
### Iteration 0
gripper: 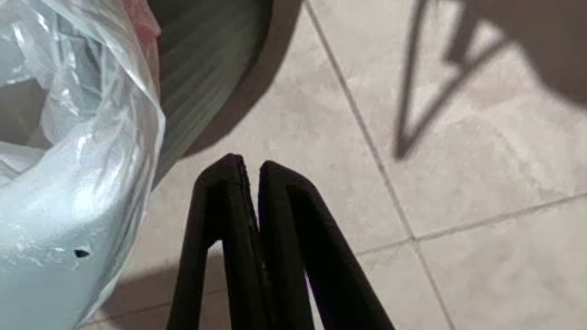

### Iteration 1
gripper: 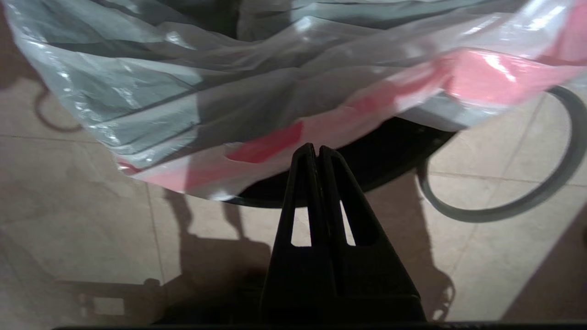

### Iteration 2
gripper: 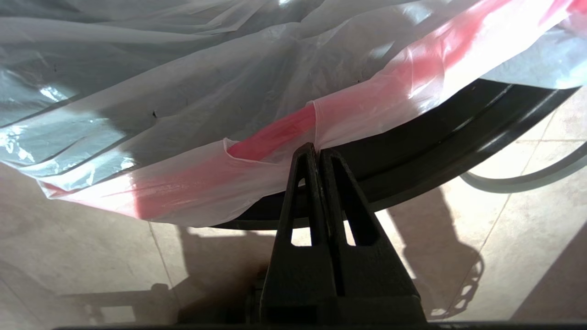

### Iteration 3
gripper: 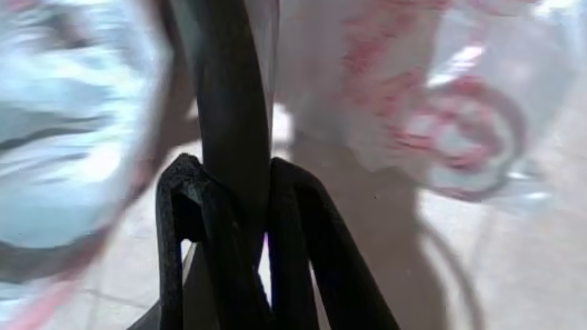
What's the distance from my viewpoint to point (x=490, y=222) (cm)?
The depth is 58.6 centimeters.
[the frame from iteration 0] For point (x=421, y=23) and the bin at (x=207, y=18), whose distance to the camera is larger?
It would be point (x=421, y=23).
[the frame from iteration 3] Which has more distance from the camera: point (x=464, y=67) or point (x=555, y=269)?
That would be point (x=555, y=269).
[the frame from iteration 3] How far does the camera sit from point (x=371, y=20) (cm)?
44.4 centimeters or so.
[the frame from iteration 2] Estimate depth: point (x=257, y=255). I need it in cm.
55.3 centimeters.
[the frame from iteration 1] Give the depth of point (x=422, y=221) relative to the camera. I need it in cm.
It's roughly 55.2 centimeters from the lens.
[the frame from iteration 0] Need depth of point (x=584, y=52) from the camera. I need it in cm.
I'd say 44.1 centimeters.
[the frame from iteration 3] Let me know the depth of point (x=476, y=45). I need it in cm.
About 44.8 centimeters.
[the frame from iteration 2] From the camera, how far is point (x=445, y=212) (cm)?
It's 51.2 centimeters away.
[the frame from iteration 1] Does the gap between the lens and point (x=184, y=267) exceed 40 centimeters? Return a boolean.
true
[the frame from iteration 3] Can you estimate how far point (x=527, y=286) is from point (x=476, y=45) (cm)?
Best guess: 23.8 centimeters.
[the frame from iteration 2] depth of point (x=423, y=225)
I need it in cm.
About 52.7 centimeters from the camera.
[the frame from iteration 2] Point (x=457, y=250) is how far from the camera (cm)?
I'd say 57.2 centimeters.
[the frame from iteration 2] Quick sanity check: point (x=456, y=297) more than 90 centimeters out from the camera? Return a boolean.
false
